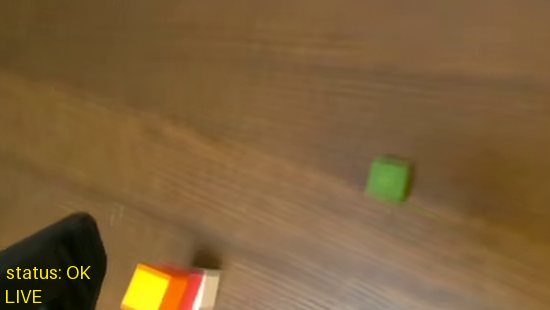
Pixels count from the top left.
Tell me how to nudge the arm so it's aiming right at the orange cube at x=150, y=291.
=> Roughly 124 millimetres left and 186 millimetres down.
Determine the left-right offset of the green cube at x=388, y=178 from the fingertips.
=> From here, 31 millimetres right.
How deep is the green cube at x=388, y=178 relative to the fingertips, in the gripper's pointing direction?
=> About 219 millimetres along the axis.
